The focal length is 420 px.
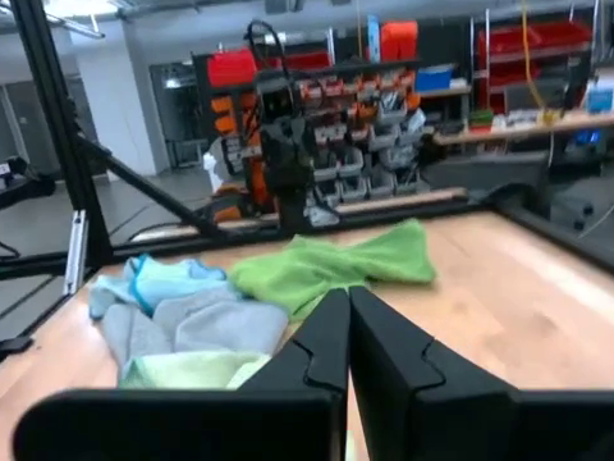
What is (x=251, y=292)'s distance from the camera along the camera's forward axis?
20.13 inches

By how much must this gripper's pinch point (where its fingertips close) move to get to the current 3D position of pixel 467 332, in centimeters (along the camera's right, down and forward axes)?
(15.3, 8.4, 31.1)

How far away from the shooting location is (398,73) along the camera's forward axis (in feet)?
7.525

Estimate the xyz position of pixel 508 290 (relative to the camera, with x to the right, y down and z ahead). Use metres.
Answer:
(0.238, 0.070, 0.490)

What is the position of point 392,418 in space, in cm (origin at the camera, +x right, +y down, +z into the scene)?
(1.4, 3.1, 6.8)

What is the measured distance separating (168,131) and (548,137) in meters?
4.468

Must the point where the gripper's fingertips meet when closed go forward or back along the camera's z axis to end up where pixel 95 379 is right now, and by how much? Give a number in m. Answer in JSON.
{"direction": "forward", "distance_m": 0.314}

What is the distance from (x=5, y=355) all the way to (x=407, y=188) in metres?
2.216

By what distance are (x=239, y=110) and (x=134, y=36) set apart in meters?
3.419

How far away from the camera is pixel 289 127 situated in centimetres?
56.2

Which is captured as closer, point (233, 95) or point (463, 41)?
point (233, 95)

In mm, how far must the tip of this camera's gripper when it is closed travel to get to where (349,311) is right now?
20

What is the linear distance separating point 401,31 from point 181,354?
2.299 m

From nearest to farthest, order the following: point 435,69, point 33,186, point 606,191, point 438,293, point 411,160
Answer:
point 438,293, point 33,186, point 411,160, point 606,191, point 435,69

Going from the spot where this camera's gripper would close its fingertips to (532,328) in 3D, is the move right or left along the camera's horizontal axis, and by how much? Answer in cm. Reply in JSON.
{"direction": "right", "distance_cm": 21.6}

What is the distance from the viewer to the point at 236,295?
506mm

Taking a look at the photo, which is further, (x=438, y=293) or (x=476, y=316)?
(x=438, y=293)

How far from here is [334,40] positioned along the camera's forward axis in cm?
447.1

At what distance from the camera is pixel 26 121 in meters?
4.899

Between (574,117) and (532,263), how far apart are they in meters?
2.327

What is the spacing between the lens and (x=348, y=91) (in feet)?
7.590

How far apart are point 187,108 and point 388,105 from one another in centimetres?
372.9

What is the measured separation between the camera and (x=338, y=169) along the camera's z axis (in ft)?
7.667

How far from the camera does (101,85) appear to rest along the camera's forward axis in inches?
202.83

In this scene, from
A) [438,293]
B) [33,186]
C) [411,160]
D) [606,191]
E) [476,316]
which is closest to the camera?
[476,316]

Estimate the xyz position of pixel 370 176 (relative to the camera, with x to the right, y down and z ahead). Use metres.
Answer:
(0.379, -0.325, 2.494)

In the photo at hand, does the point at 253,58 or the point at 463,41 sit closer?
the point at 253,58
